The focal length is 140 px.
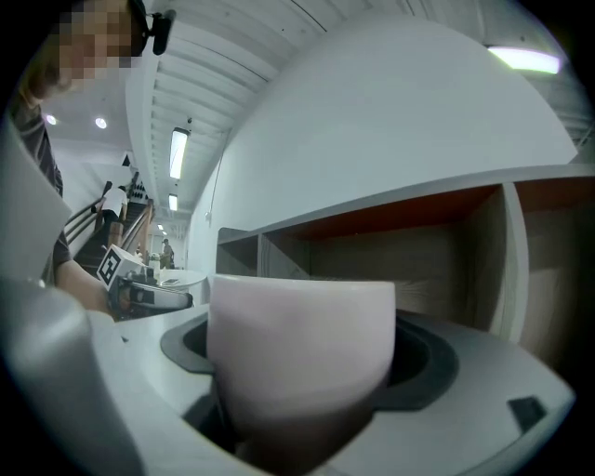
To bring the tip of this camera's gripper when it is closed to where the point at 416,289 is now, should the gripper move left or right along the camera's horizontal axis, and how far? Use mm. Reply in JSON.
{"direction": "right", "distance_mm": 189}

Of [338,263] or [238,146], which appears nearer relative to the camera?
[338,263]

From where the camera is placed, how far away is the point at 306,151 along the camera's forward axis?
0.404 m

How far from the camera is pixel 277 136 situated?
55.4 centimetres

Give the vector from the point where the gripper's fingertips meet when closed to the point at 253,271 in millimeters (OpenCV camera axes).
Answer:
(-167, 80, 413)

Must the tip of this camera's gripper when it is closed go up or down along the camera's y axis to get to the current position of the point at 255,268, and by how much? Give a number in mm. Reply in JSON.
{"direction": "down", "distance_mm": 65}

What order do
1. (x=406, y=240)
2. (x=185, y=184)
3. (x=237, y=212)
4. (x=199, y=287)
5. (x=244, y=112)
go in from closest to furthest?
1. (x=406, y=240)
2. (x=237, y=212)
3. (x=244, y=112)
4. (x=199, y=287)
5. (x=185, y=184)

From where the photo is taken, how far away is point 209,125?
4.495 feet

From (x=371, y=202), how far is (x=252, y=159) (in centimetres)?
79.0

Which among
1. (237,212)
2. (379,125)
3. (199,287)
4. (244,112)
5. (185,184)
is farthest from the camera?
(185,184)

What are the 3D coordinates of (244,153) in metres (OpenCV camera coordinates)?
(-0.372, -0.574, 0.842)

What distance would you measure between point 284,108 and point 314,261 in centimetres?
75.0

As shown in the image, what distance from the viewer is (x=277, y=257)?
0.865 feet

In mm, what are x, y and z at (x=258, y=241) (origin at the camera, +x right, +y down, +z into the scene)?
(-71, 6, 245)

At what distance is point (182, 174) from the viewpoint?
2292 millimetres

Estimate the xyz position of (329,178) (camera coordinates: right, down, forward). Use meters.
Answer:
(0.077, -0.146, 0.330)

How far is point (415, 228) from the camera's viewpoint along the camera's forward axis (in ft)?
0.610

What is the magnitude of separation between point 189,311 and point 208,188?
2.170 m

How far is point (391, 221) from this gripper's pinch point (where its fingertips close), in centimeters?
16.1

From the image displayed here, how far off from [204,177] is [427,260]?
130.95 inches

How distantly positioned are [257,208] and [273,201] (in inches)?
4.85

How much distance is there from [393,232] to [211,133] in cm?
238.9

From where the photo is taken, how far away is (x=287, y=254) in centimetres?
28.3

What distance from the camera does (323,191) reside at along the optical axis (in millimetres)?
338

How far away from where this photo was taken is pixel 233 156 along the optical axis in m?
1.033

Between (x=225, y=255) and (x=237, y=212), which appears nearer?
(x=225, y=255)

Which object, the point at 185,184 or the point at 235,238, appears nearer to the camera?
the point at 235,238
